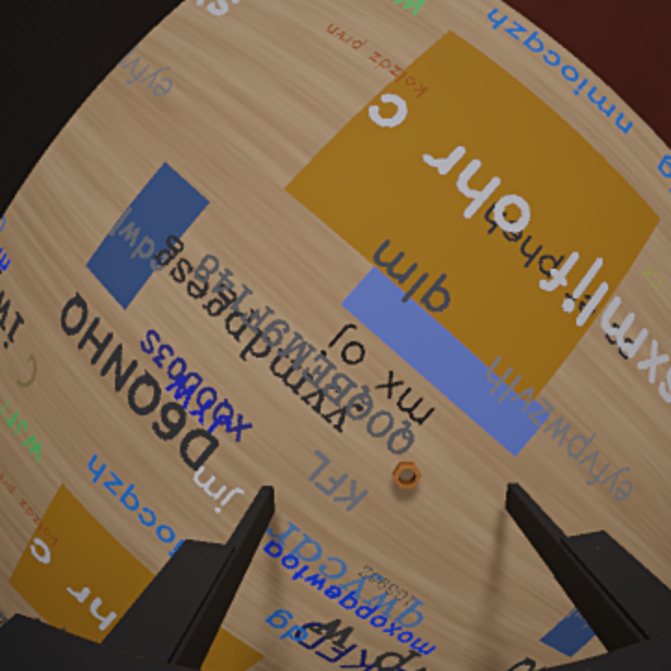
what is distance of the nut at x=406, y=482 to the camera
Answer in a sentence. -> The nut at x=406, y=482 lies at roughly 0.159 m from the camera.
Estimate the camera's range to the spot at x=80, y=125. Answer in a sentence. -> From the viewpoint of this photo, the spot at x=80, y=125 is 0.168 m away.
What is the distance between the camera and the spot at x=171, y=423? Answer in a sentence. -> The spot at x=171, y=423 has a depth from the camera of 0.168 m.
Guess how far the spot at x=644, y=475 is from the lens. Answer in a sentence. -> The distance between the lens and the spot at x=644, y=475 is 0.154 m.
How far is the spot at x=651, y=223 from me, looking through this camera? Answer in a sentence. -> Along the camera's viewing axis, the spot at x=651, y=223 is 0.151 m out.
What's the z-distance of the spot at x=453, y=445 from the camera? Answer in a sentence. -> The camera depth at the spot at x=453, y=445 is 0.160 m.
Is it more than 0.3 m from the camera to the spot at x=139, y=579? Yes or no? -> no
